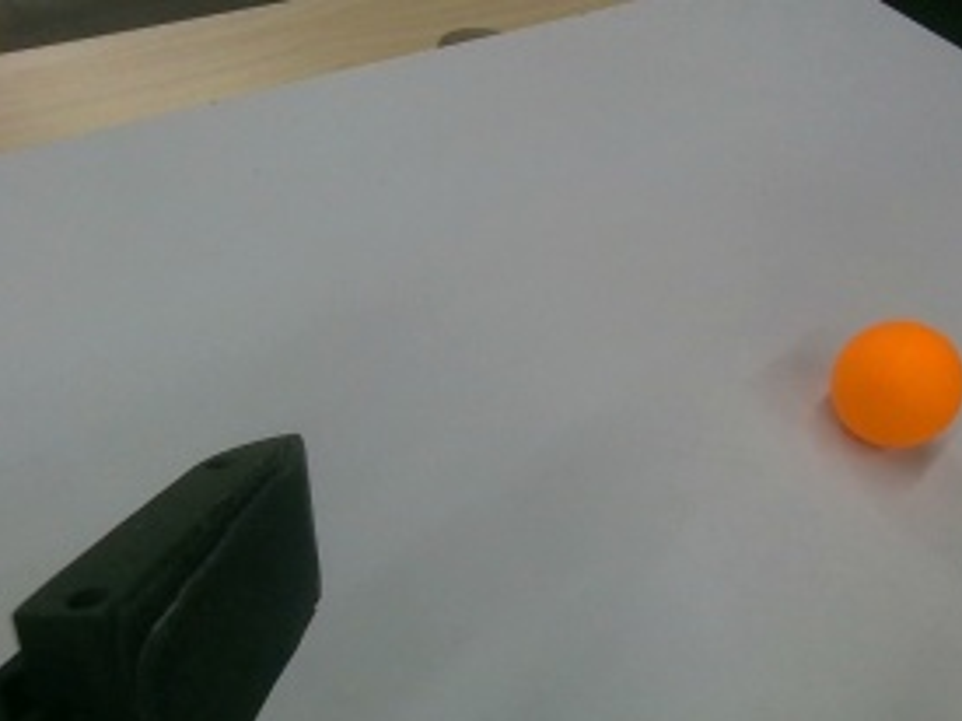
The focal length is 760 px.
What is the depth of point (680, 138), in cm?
34.3
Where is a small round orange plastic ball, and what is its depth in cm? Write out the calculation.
Pixel: (897, 369)
Endpoints: (897, 323), (897, 446)
Apparent size = 446 − 323 = 123 px
Real size ≈ 3.7 cm
Depth = focal length × real size / apparent size = 760 × 3.7 / 123 = 22.9 cm
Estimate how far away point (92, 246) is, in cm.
24.5
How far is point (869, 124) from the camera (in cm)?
37.8
